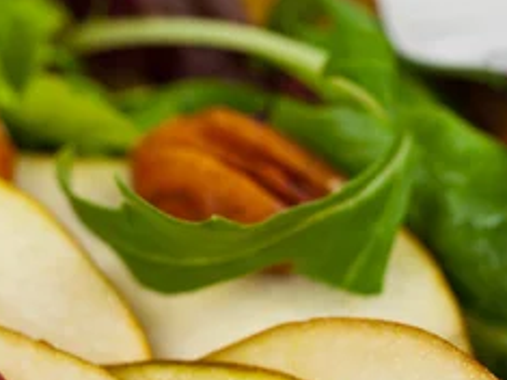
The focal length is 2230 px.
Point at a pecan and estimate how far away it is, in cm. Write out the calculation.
Pixel: (225, 169)
Endpoints: (132, 160), (339, 178)
Size in pixels = sqrt((339 - 132)^2 + (178 - 160)^2) = 208 px
Actual size: about 2.3 cm
Depth = focal length * actual size / size in pixels = 2230 * 2.3 / 208 = 24.7 cm
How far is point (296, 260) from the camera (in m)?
0.230
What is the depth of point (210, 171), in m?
0.242
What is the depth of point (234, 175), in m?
0.242
